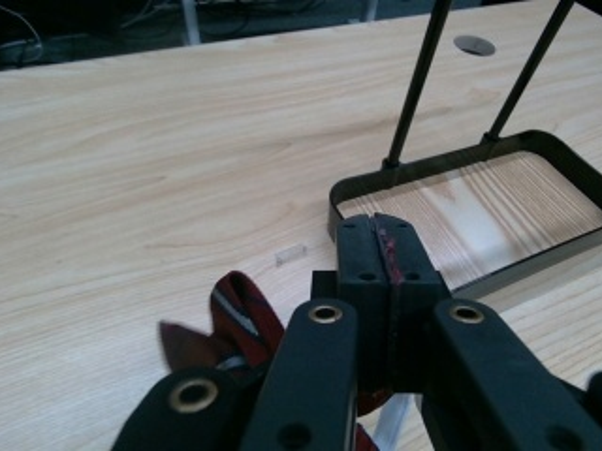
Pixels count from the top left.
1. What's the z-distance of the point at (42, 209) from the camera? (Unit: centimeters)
27.5 cm
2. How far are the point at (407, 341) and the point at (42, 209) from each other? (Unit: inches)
10.7 in
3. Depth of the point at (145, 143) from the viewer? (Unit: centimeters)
32.0 cm
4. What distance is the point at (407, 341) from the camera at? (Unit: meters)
0.081 m
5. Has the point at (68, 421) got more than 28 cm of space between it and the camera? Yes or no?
no
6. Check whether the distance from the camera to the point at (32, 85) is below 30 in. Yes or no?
yes
